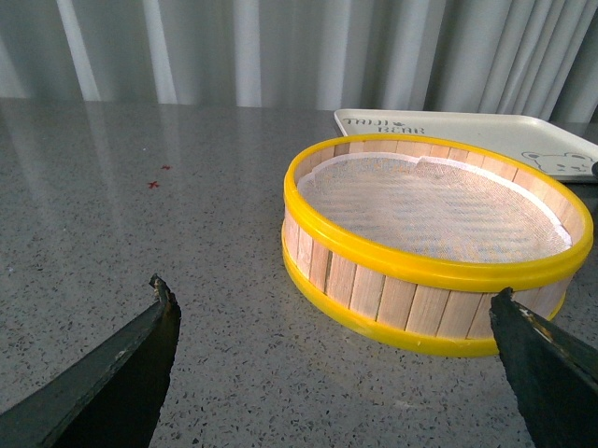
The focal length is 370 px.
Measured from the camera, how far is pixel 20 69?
66.6cm

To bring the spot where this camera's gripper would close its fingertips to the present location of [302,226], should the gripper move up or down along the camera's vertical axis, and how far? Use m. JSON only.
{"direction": "up", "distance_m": 0.023}

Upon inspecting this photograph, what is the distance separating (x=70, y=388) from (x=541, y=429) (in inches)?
3.81

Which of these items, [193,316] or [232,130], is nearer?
[193,316]

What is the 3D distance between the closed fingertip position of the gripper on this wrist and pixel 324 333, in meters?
0.143

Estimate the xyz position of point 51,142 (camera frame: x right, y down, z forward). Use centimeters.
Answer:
(-33.7, -11.9, 50.3)

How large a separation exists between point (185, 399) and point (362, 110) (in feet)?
1.958

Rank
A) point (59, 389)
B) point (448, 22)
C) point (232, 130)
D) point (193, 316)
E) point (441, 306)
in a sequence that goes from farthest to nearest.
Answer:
point (448, 22) > point (232, 130) > point (193, 316) > point (441, 306) > point (59, 389)

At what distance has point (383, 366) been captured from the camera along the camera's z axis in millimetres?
218

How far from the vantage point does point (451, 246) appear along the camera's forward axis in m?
0.277

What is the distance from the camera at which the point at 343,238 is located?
215mm

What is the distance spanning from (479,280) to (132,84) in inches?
28.25

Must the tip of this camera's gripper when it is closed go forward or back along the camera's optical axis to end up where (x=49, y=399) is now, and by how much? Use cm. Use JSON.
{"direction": "back", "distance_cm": 3.9}

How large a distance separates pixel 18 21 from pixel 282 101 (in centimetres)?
46.9

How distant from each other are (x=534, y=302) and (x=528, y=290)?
1.7cm

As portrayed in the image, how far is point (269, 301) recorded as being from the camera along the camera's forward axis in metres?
0.260

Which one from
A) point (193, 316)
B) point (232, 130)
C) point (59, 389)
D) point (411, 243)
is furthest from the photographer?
point (232, 130)

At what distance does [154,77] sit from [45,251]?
0.489 m

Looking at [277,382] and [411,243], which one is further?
[411,243]

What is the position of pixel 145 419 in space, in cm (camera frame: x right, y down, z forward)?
(-3.4, 4.2, 8.2)

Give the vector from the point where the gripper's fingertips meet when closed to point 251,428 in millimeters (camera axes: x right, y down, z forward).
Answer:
(-32, 77, 81)

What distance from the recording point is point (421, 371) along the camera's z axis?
0.216 metres

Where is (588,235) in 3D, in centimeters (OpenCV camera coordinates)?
(18.1, 0.4, 23.1)

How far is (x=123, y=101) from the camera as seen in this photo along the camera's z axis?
70.5 centimetres

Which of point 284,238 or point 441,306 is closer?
point 441,306

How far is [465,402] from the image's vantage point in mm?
200

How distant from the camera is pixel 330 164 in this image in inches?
13.86
